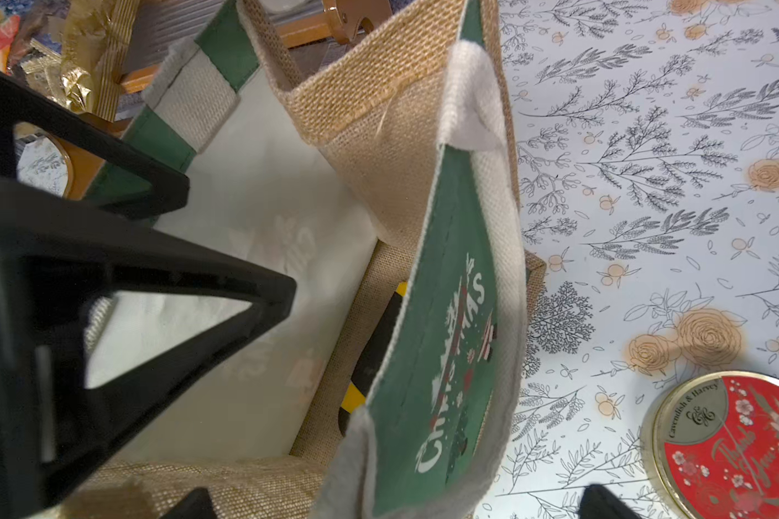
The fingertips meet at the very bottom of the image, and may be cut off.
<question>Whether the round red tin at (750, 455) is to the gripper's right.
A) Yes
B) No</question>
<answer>A</answer>
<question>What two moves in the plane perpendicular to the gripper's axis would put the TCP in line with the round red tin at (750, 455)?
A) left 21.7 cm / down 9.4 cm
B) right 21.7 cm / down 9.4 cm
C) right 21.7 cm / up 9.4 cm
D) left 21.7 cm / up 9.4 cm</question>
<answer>B</answer>
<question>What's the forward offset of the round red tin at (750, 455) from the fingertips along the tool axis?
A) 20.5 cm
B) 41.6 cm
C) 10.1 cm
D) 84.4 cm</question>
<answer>C</answer>
